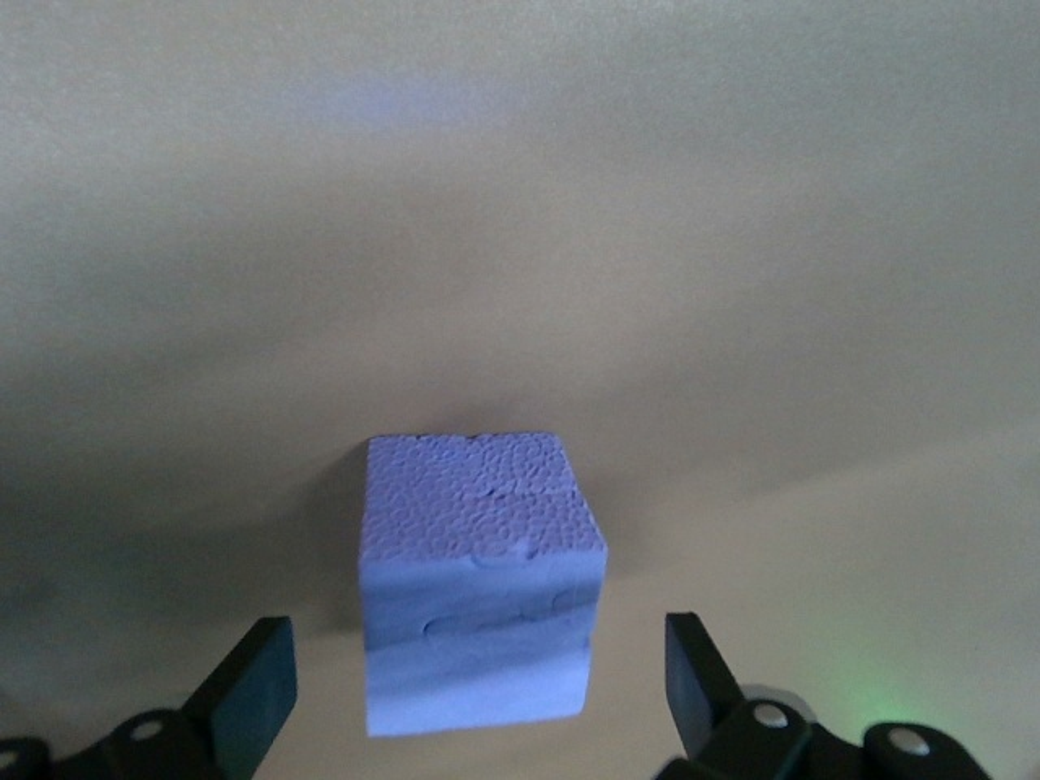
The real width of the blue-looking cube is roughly 5.6 cm.
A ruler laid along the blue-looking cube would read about 8.0 cm.
